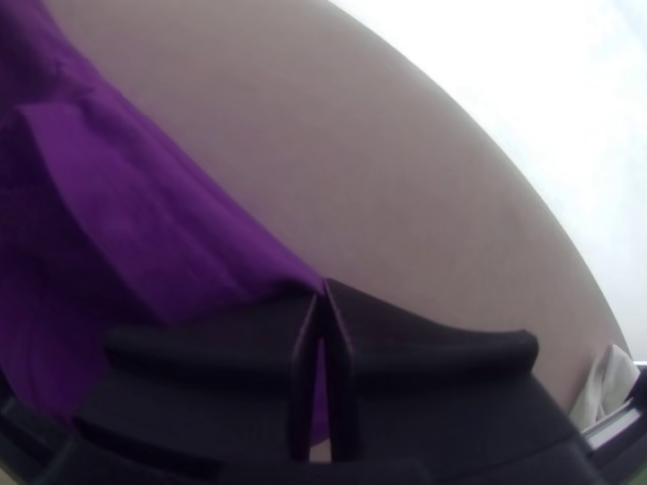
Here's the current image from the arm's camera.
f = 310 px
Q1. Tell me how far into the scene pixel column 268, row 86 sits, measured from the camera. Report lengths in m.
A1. about 0.160 m

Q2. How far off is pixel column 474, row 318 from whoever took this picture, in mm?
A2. about 166 mm

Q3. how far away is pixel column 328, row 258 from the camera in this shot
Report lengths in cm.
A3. about 15.3 cm

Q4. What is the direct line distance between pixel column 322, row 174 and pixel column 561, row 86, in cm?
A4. about 29.6 cm

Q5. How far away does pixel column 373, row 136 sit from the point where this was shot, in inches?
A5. about 6.7 in

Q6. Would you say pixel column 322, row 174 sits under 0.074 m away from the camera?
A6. no

